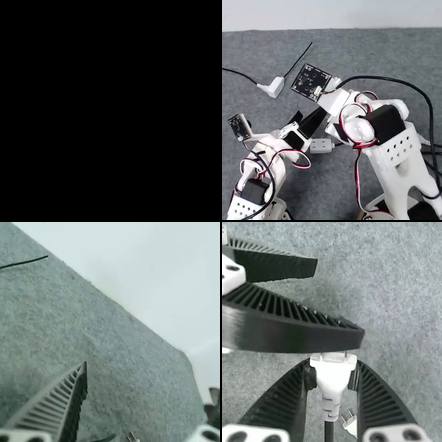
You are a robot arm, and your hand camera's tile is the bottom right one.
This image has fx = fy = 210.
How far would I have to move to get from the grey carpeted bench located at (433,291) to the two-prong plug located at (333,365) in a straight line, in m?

0.291 m

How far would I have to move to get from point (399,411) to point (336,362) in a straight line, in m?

0.045 m

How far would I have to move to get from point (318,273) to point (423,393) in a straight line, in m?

0.252 m

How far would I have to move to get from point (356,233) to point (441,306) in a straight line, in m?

0.183 m

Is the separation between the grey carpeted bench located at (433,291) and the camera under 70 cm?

yep

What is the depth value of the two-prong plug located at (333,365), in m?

0.119 m

